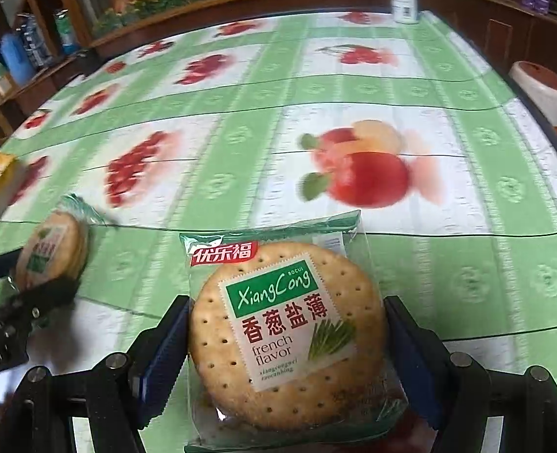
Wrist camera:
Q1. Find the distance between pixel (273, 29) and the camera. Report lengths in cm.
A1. 41.0

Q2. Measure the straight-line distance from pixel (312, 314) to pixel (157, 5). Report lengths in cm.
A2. 141.8

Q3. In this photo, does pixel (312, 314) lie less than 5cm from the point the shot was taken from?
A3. no

